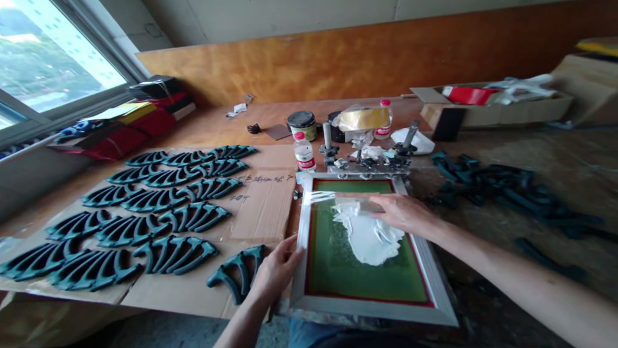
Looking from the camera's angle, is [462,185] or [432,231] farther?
[462,185]

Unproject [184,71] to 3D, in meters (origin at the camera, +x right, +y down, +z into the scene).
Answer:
(-0.817, -0.876, 1.091)

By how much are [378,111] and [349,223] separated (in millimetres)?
337

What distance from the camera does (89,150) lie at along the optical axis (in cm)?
86.0

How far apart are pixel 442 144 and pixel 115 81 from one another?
6.998ft

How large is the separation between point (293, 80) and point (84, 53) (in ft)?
4.63

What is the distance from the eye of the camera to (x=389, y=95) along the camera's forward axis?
1.19 metres

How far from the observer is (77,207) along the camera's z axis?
2.388ft

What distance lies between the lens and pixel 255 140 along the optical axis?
37.12 inches

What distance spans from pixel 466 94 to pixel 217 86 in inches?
55.39

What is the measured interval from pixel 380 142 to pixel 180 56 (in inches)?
52.30

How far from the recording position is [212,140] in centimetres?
100.4

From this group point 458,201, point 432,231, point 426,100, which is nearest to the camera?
point 432,231

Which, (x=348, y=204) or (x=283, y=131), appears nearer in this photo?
(x=348, y=204)

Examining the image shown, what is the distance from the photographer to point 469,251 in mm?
288

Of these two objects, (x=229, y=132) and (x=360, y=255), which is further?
(x=229, y=132)

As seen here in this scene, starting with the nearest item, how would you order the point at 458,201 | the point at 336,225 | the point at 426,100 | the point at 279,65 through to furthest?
the point at 336,225 → the point at 458,201 → the point at 426,100 → the point at 279,65

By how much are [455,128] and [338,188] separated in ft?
1.99

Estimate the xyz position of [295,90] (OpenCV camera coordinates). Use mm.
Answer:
(-92, -725, 1165)

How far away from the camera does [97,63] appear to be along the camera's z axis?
110.2cm

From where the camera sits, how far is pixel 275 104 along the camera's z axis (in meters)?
1.28

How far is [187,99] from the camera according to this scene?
1308 millimetres

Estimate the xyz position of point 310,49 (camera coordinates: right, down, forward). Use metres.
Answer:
(0.010, -0.875, 0.889)
